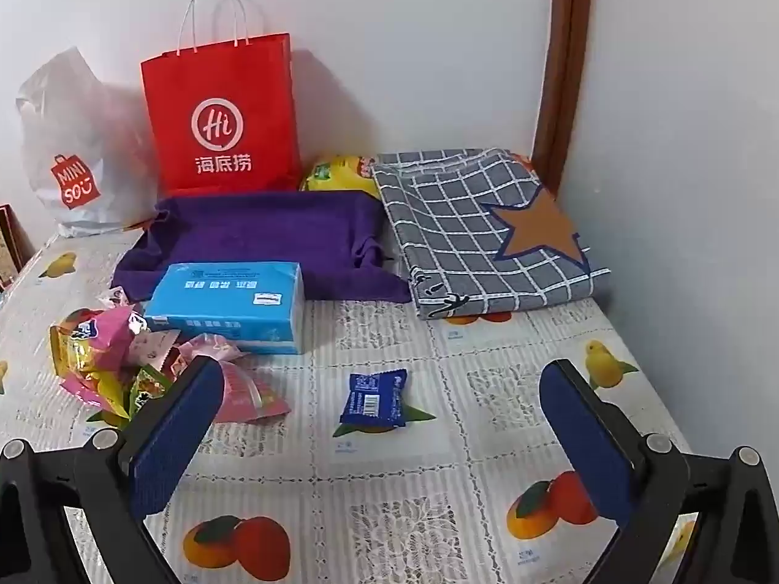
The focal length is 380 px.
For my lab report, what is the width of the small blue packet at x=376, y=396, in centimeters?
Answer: about 4.4cm
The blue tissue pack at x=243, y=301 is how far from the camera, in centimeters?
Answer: about 33.1cm
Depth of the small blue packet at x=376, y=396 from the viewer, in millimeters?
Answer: about 302mm
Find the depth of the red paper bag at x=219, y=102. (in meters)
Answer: about 0.476m
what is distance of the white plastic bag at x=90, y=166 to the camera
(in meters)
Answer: about 0.451m
